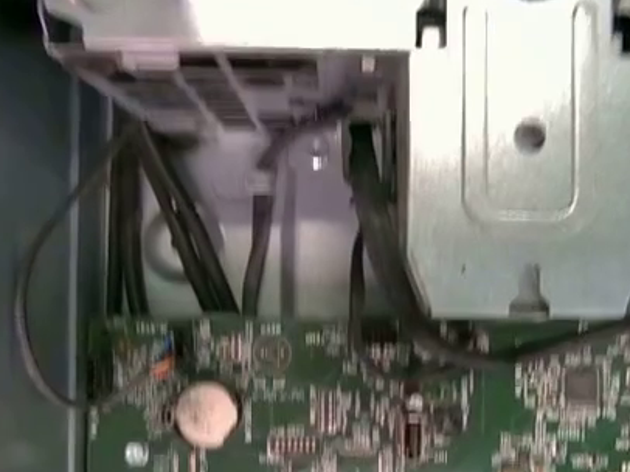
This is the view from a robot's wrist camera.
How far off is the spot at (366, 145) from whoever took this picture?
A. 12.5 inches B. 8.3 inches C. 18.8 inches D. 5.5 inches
D
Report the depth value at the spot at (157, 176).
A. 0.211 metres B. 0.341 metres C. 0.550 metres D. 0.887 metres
A
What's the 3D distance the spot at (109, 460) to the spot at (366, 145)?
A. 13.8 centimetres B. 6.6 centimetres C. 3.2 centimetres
A
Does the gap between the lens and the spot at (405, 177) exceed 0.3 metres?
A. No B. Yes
A
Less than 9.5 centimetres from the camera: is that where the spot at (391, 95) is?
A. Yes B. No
B
